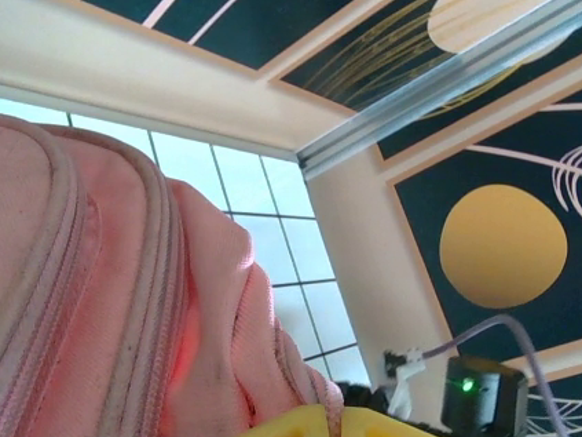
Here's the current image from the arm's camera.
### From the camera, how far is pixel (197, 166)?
The estimated depth of pixel (197, 166) from the camera is 0.680 meters.

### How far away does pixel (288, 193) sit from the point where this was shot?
Measured from the camera, pixel (288, 193) is 0.818 meters away.

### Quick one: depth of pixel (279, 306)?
The camera is separated from pixel (279, 306) by 0.692 meters.

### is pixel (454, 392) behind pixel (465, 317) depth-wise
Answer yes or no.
No.

